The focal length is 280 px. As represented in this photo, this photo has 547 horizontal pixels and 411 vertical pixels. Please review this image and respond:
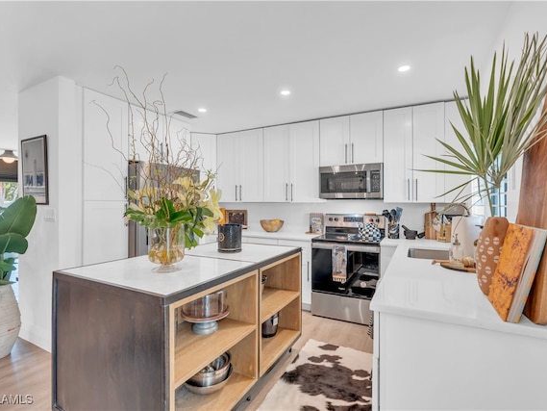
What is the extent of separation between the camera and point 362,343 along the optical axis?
8.79ft

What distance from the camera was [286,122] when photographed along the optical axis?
12.9 feet

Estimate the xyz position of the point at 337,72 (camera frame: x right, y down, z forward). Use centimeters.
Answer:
(55, -114, 242)

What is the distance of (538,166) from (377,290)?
2.42 feet

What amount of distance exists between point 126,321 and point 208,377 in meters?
0.65

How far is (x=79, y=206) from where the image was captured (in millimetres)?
2729

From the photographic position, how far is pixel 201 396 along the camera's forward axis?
1607 mm

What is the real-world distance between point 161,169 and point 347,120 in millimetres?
2606

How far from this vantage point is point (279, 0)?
5.18 ft

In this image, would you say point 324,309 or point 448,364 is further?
point 324,309

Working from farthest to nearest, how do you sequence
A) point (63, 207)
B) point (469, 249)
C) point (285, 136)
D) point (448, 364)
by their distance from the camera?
point (285, 136)
point (63, 207)
point (469, 249)
point (448, 364)

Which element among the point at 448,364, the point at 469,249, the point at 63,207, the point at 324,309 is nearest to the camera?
the point at 448,364

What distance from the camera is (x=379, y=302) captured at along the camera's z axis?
1047 mm

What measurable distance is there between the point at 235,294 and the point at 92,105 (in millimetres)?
2412

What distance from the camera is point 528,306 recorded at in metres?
0.92

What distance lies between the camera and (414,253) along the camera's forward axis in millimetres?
2806

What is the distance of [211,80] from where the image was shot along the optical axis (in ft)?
8.55

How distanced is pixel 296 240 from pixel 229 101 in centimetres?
182

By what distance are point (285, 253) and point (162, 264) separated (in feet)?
2.85

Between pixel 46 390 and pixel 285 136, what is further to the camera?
pixel 285 136

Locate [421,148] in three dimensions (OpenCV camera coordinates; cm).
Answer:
(164, -63, 313)

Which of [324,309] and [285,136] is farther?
[285,136]

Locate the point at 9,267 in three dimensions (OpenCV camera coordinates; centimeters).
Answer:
(-238, 55, 255)
